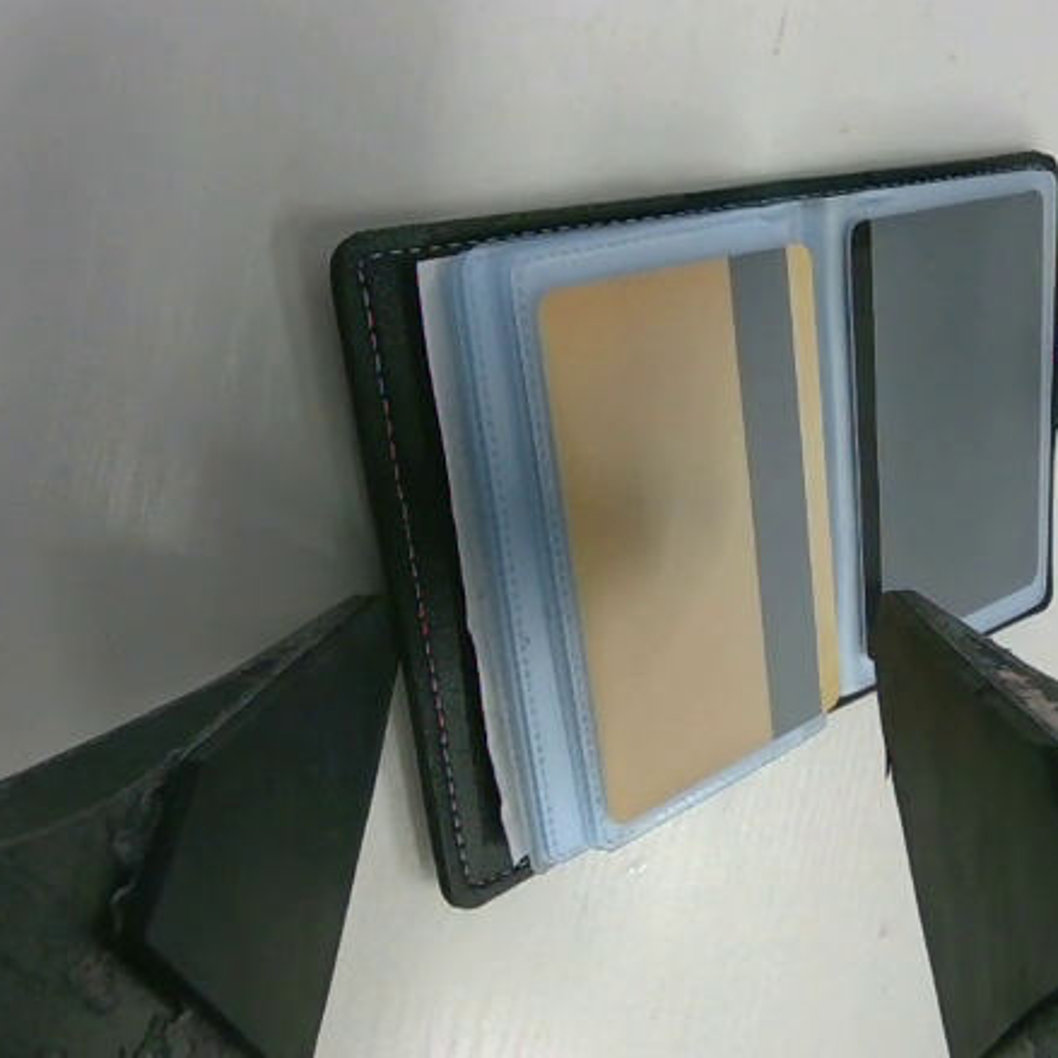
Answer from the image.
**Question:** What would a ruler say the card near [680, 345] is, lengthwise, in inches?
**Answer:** 3.3 inches end to end.

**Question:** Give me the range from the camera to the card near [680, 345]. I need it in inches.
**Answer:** The card near [680, 345] sits about 6.2 inches away.

